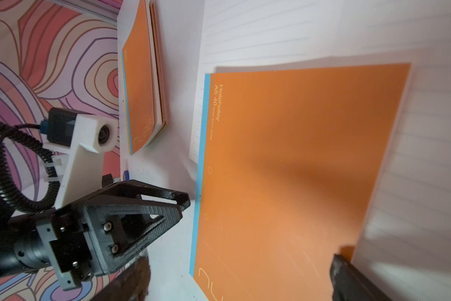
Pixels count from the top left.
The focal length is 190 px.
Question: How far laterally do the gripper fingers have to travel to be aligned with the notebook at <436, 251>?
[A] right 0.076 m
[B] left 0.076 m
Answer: A

